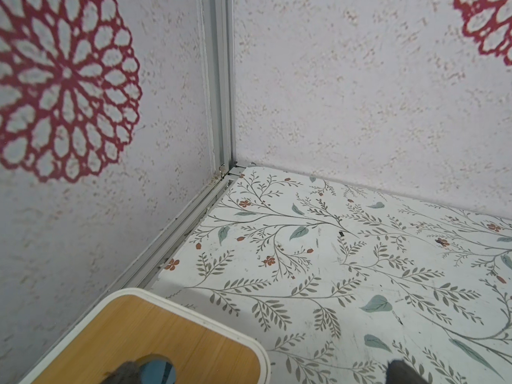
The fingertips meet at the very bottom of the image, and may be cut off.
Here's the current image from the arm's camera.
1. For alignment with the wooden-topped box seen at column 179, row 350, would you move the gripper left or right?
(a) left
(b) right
(a)
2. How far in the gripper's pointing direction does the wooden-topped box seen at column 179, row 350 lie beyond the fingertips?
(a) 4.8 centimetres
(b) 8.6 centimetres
(a)
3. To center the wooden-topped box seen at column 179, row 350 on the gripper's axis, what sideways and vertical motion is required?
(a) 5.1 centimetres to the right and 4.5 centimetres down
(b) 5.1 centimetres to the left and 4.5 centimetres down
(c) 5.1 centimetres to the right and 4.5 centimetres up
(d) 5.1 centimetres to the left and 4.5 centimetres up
(b)
